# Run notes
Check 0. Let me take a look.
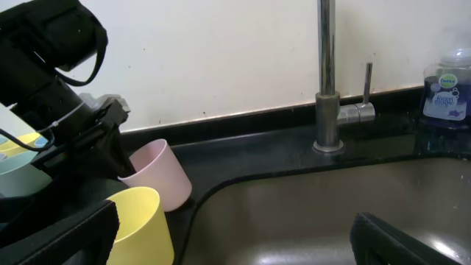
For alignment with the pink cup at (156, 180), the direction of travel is left.
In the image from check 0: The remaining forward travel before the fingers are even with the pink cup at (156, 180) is 7 inches.
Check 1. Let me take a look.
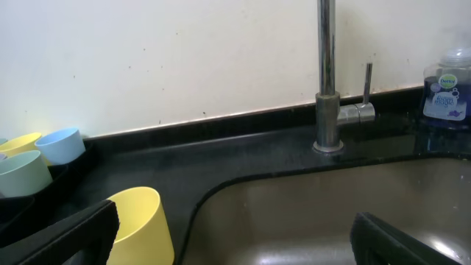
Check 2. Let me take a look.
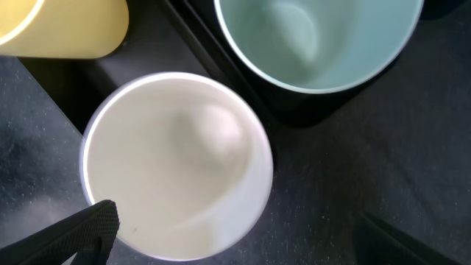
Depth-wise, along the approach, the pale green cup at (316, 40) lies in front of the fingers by 4 inches.
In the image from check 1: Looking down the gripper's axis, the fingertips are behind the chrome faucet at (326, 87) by 12 inches.
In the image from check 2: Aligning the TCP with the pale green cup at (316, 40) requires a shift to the right.
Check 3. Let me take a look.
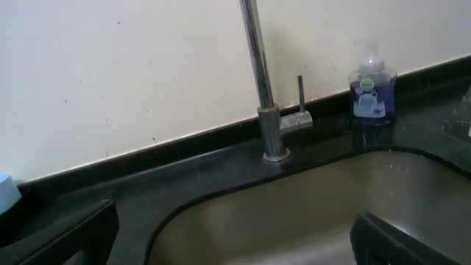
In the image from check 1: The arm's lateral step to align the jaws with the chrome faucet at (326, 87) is 6 inches to the right.
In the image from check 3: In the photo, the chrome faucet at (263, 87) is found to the right of the gripper.
